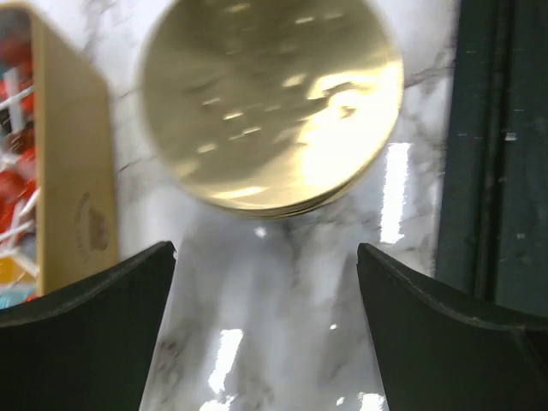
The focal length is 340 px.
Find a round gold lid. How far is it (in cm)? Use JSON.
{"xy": [272, 96], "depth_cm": 10.5}
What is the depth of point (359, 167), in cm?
9.8
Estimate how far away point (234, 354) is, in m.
0.15
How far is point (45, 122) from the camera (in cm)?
12.8
